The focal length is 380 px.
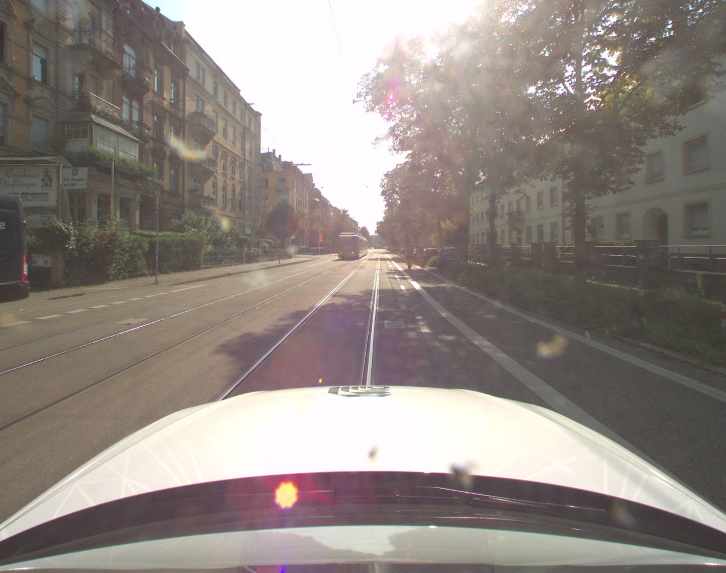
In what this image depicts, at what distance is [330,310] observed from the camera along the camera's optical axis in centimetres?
930

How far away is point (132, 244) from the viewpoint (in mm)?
16541

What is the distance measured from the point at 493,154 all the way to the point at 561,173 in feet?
15.7

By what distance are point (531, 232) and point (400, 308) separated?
3246 centimetres

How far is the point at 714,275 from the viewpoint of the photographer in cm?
1006

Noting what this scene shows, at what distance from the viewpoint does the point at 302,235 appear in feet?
256

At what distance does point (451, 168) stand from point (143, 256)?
52.8 ft

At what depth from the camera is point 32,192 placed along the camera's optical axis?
13.0 m

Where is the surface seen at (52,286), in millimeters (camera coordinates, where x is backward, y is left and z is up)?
(-12749, 10656, 14)

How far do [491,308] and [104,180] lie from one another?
69.0 feet

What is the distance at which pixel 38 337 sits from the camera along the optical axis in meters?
6.47

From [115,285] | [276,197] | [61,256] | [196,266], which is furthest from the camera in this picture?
[276,197]

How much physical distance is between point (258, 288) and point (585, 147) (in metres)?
11.4

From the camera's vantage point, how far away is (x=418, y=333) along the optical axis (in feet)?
22.4

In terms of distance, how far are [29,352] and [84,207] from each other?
791 inches

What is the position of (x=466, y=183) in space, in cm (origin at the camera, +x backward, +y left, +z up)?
(-1981, -556, 548)

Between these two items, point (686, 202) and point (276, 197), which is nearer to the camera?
point (686, 202)

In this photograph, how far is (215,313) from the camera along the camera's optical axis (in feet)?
28.7

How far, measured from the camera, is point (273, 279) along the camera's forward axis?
18290mm

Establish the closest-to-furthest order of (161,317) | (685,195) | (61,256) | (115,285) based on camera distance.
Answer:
(161,317) < (61,256) < (115,285) < (685,195)

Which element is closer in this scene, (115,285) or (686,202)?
(115,285)

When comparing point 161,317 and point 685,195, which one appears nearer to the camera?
point 161,317

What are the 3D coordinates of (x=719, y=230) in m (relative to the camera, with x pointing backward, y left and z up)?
(-16.63, -15.56, 2.46)
